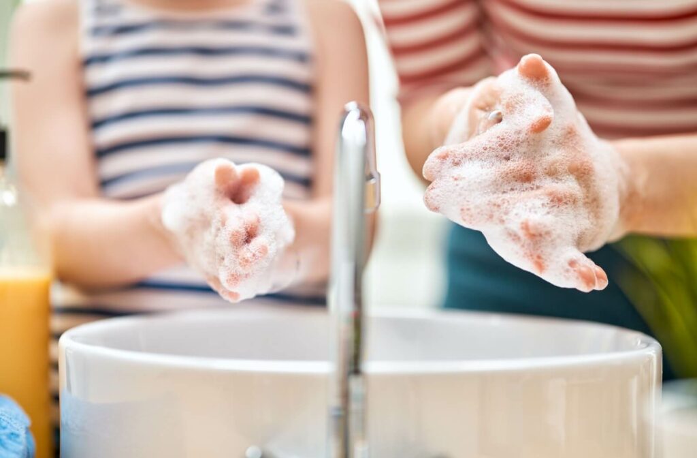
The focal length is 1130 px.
### In this picture, how far from the camera is the sink rim at [372, 368]?
Options: 3136 millimeters | 362 millimeters | 743 millimeters | 1526 millimeters
743 millimeters

### What's your best estimate of how long the sink rim at [372, 368] is?
Options: 234 millimeters | 685 millimeters | 400 millimeters | 1172 millimeters
400 millimeters

